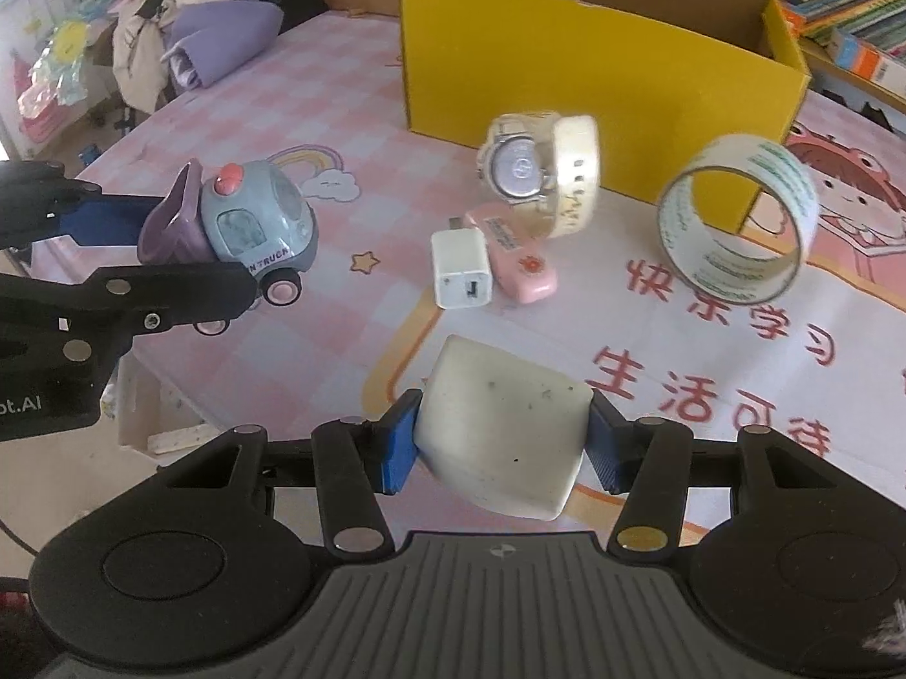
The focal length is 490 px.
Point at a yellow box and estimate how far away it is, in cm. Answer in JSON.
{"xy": [678, 60], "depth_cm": 21.5}
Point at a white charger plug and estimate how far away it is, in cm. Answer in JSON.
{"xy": [463, 278], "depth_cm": 22.1}
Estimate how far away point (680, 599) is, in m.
0.043
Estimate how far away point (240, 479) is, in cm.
6.6
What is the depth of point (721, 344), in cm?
22.8
